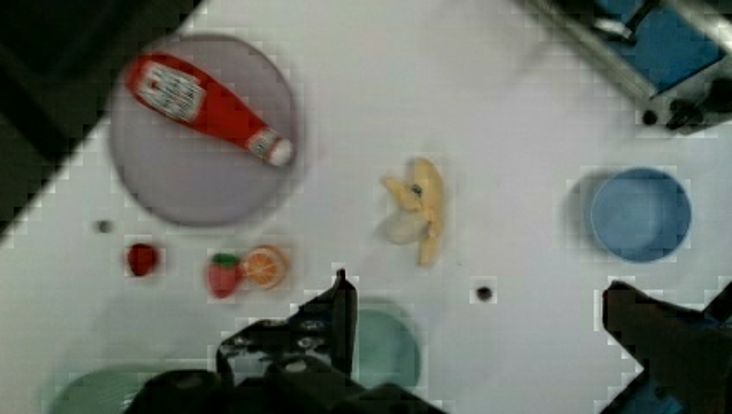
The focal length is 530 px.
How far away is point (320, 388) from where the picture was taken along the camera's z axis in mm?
94

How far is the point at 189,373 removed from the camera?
97mm

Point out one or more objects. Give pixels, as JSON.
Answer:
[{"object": "banana", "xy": [418, 207]}]

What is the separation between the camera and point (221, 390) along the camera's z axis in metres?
0.096

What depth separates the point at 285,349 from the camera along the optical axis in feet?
0.382

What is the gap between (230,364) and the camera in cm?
11.1

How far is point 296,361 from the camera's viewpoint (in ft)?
0.337

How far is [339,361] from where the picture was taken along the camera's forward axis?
113 millimetres

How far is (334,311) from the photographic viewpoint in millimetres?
132

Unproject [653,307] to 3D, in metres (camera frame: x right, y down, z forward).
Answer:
(0.076, 0.029, 0.146)
